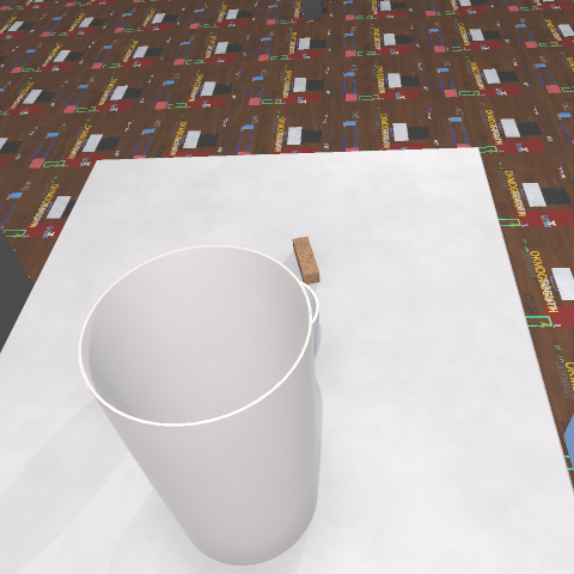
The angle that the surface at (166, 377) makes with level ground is 88 degrees.
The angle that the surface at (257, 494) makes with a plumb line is 2 degrees.
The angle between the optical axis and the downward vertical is 44 degrees.
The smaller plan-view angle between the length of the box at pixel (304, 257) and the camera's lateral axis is 79 degrees.
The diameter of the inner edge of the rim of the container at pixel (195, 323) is 12 centimetres.
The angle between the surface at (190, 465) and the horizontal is 88 degrees.
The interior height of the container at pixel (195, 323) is 20 centimetres.
